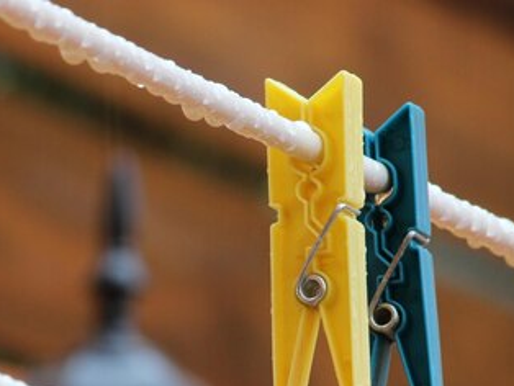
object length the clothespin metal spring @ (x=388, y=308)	2.1 cm
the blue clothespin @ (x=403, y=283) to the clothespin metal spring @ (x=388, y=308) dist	0.6 cm
